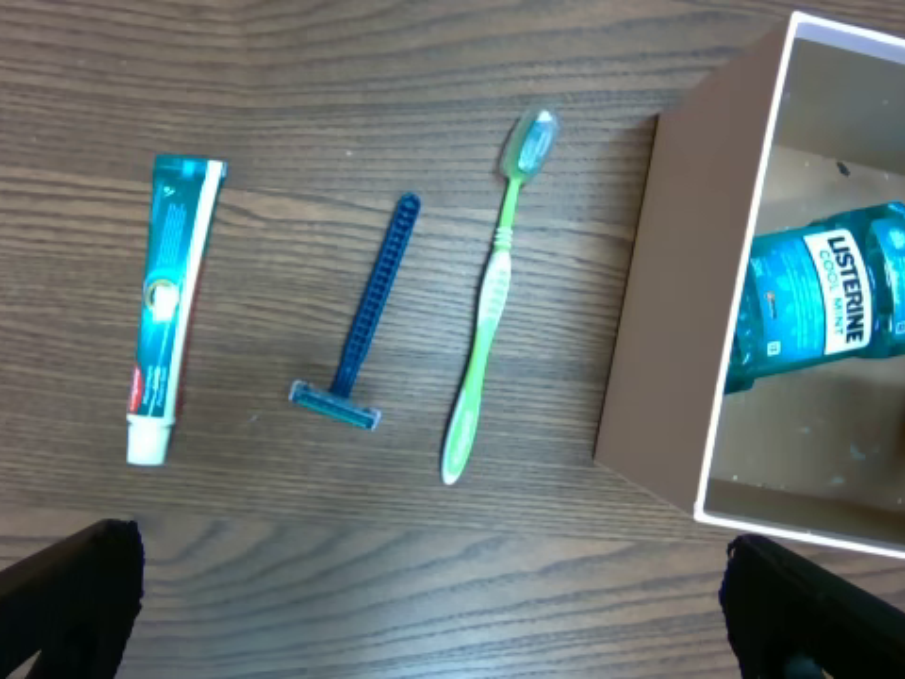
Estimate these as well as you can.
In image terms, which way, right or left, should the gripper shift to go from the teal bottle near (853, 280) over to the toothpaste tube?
left
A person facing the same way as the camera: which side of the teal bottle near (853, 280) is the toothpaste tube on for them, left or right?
left
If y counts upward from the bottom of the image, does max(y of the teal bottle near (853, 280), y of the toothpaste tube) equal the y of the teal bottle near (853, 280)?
no
